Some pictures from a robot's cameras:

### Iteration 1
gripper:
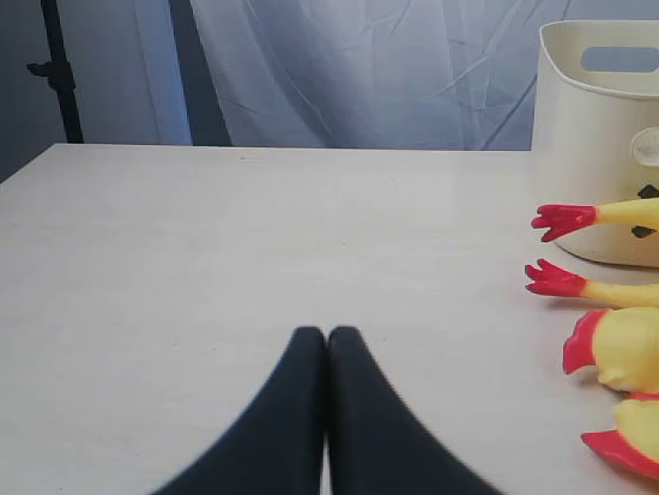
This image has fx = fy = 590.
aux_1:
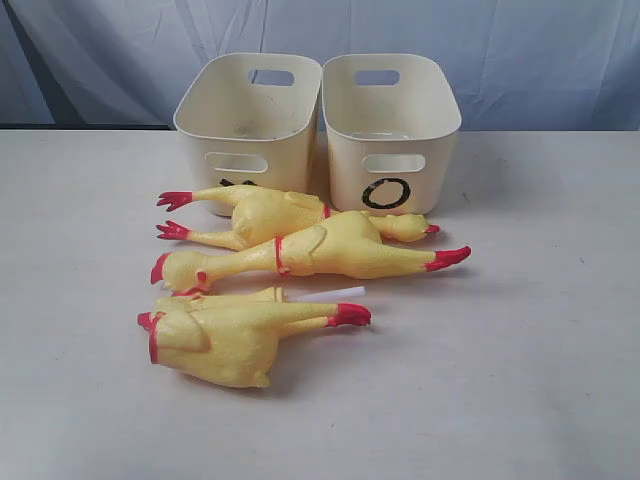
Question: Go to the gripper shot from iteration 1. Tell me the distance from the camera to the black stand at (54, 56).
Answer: 76.9 cm

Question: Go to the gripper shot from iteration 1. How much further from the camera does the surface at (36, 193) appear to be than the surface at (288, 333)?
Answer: 19.7 cm


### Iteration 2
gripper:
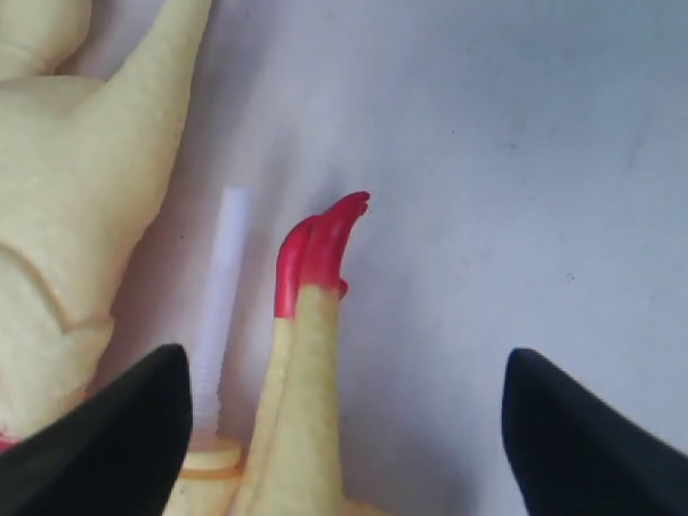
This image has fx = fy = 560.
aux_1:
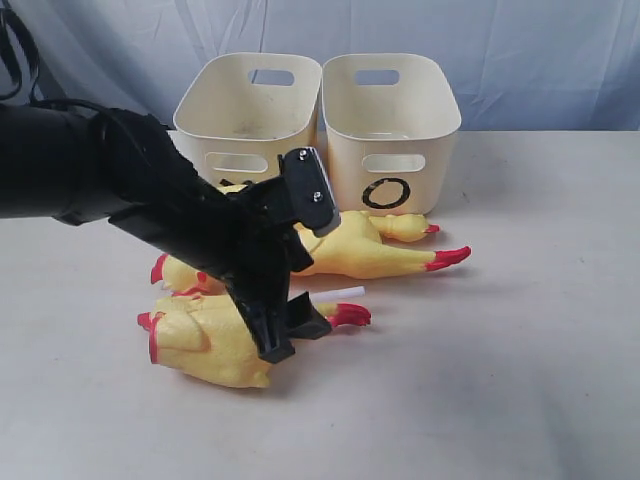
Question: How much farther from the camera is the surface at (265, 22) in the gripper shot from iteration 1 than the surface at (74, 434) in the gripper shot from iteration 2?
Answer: 77.3 cm

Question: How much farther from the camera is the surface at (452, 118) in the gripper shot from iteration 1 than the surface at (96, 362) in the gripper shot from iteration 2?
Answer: 63.8 cm

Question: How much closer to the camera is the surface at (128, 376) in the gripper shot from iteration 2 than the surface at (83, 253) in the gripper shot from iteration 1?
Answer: 41.6 cm

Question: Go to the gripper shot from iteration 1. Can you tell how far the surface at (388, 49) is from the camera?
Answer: 79.4 cm

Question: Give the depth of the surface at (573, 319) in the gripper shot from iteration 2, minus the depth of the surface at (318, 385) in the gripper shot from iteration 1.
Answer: 13.0 cm

